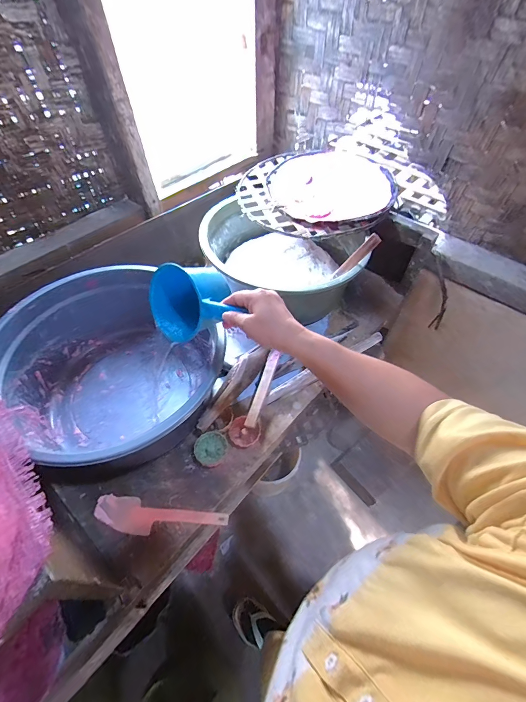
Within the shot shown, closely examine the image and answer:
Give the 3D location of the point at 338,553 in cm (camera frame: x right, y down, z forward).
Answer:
(26.8, 71.3, 116.0)

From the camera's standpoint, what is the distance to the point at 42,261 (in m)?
0.761

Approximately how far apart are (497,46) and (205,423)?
0.933 m

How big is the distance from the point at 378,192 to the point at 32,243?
0.871 meters

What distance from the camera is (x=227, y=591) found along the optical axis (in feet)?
3.632

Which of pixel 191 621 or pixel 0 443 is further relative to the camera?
pixel 191 621

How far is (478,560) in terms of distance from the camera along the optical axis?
23.1 centimetres

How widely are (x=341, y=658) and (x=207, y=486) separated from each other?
0.379 m

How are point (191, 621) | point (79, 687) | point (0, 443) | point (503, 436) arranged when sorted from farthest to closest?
point (191, 621) > point (79, 687) > point (0, 443) > point (503, 436)

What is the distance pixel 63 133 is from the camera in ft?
2.395

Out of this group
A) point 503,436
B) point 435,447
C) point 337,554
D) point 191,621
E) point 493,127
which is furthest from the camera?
point 337,554

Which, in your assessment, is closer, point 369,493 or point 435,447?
point 435,447

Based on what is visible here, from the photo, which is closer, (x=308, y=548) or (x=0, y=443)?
(x=0, y=443)

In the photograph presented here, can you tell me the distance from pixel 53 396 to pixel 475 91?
3.732ft

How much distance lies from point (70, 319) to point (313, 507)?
1074 millimetres

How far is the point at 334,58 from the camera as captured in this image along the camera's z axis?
0.847 metres

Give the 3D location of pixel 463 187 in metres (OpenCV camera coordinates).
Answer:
(0.512, -0.417, 0.832)

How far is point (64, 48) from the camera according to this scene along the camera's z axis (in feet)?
2.112

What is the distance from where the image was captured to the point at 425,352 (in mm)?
1078

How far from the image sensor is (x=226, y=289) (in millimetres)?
532

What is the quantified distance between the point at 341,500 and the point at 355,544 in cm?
15.3

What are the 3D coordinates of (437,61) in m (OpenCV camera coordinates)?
(0.386, -0.642, 0.720)

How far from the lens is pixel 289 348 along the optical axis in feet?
1.290
